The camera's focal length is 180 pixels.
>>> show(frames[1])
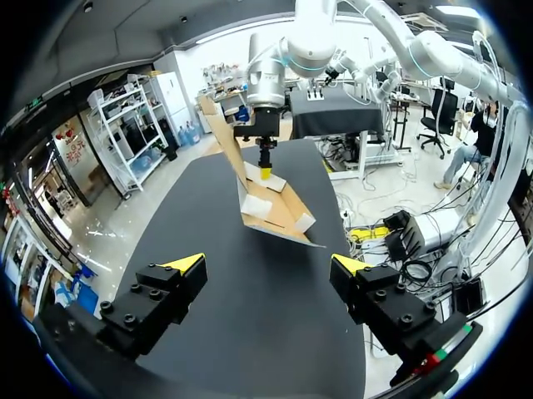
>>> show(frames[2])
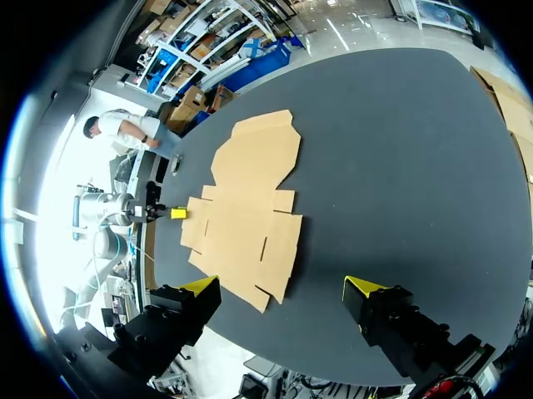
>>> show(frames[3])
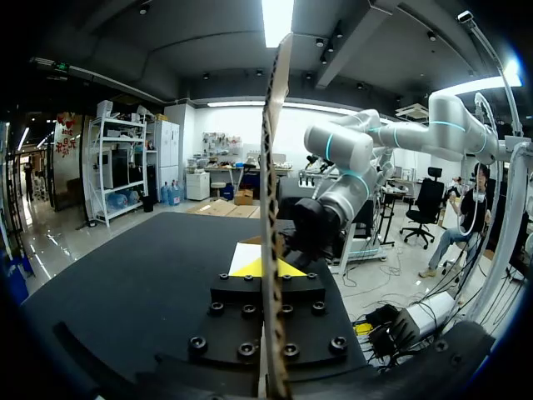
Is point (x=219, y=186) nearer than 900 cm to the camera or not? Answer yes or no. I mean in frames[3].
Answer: yes
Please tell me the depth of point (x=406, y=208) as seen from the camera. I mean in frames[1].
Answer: approximately 123 cm
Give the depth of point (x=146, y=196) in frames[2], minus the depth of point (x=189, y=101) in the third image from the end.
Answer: -351 cm
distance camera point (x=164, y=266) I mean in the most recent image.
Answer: approximately 35 cm
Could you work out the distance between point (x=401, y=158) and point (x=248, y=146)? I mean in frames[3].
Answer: approximately 547 cm
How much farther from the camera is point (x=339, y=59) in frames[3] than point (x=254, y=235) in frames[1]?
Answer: 182 cm
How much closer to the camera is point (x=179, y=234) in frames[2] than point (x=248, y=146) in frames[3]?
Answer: 440 cm
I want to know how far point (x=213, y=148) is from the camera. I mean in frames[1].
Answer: approximately 163 cm
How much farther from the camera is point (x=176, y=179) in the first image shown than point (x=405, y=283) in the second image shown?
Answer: 238 cm
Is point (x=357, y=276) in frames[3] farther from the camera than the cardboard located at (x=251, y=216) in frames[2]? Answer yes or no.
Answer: yes
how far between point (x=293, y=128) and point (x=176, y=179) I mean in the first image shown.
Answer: approximately 209 cm
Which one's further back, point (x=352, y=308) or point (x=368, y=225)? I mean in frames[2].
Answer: point (x=368, y=225)
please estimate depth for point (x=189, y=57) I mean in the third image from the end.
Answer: approximately 358 cm
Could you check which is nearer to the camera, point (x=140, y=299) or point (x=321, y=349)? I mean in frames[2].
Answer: point (x=321, y=349)
